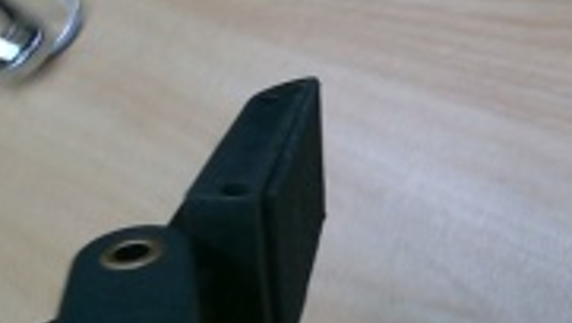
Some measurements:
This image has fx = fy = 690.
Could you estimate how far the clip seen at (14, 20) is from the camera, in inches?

9.1in

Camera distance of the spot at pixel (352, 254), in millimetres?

157mm

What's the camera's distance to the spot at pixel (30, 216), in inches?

7.4in

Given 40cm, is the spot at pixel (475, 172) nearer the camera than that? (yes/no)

yes

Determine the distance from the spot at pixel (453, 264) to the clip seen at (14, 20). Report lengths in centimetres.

16.0cm

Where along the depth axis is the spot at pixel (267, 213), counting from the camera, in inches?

3.0in

